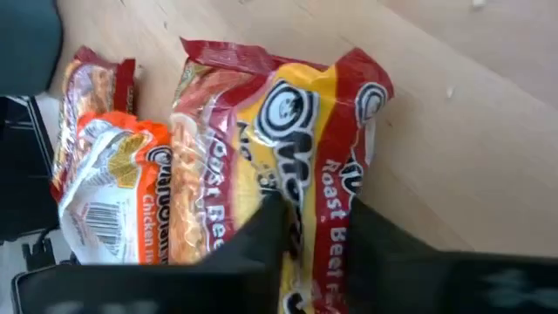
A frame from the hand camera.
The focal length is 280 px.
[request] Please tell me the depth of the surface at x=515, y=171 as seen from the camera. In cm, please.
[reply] 8.5
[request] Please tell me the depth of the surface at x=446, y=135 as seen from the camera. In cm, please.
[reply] 9.5
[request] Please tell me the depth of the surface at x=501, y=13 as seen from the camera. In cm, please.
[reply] 8.6
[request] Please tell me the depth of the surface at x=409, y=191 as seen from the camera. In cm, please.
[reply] 10.2
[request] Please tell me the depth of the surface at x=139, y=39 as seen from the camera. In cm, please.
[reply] 20.6
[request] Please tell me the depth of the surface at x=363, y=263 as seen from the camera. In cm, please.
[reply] 7.2
